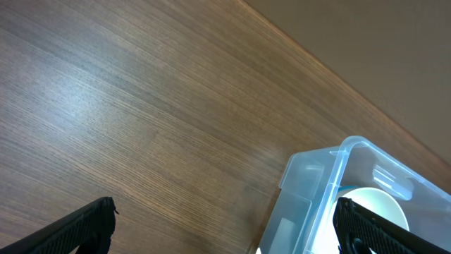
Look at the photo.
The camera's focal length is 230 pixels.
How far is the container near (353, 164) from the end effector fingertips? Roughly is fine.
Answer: 12 inches
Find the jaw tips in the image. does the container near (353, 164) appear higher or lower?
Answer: higher
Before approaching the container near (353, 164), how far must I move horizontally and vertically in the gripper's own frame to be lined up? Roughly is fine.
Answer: right: 7 inches, then down: 5 inches
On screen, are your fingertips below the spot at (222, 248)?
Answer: no
